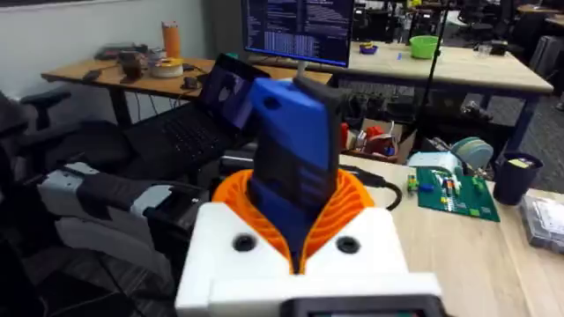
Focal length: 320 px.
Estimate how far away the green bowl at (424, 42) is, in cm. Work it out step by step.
Physical size ≈ 18.6 cm
Edges: (411, 47), (435, 47)
Size in pixels = 435 − 411 = 24 px
Depth = focal length × physical size ÷ size in pixels = 320 × 18.6 ÷ 24 = 248.0 cm
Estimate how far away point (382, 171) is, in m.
0.861
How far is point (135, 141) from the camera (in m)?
1.008
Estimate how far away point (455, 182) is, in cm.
81.5
